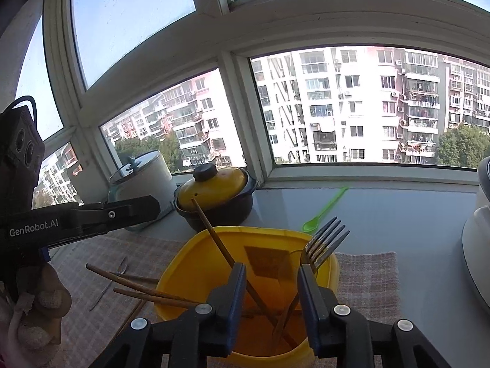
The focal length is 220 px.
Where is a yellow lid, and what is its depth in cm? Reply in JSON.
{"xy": [211, 186], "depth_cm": 38.8}
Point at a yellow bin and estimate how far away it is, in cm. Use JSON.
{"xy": [199, 268], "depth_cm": 20.9}
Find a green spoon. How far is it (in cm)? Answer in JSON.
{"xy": [310, 225], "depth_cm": 38.8}
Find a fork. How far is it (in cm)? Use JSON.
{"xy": [322, 244], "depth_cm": 16.1}
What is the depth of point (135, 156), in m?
0.69
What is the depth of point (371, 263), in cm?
29.2
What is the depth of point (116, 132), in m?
0.63
